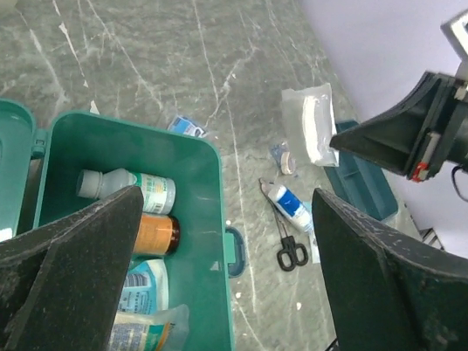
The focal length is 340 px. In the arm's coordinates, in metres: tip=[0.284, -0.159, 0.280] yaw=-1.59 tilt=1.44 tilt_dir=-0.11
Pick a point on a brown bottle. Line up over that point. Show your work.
Brown bottle: at (157, 239)
Spot straight below the gripper: (87, 284)
Gap right in the image ≈ 0.050 m
Gap up in the image ≈ 0.045 m
Image right, in the arm's axes = (cos(yaw), sin(yaw)) = (cos(-1.59), sin(-1.59)) = (-0.019, -1.000)
Image up, in the arm's axes = (-sin(yaw), cos(yaw)) = (1.000, -0.019)
Move = gap right · image right + gap up · image up = 0.050 · (-0.019, -1.000) + 0.045 · (1.000, -0.019) = (0.044, -0.051) m
Goal = tip + move = (0.284, -0.159) + (0.044, -0.051) = (0.328, -0.210) m
Length of the move = √(0.044² + (-0.051)²) = 0.067 m
Lined up already (within 0.02 m)? 0.067 ≥ 0.02, so no
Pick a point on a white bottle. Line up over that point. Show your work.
White bottle: at (291, 208)
Spot straight below the gripper: (87, 284)
Gap right in the image ≈ 0.257 m
Gap up in the image ≈ 0.135 m
Image right, in the arm's axes = (cos(yaw), sin(yaw)) = (cos(-1.59), sin(-1.59)) = (-0.019, -1.000)
Image up, in the arm's axes = (-sin(yaw), cos(yaw)) = (1.000, -0.019)
Move = gap right · image right + gap up · image up = 0.257 · (-0.019, -1.000) + 0.135 · (1.000, -0.019) = (0.130, -0.260) m
Goal = tip + move = (0.284, -0.159) + (0.130, -0.260) = (0.414, -0.419) m
Length of the move = √(0.130² + (-0.260)²) = 0.291 m
Lined up already (within 0.02 m)? 0.291 ≥ 0.02, so no
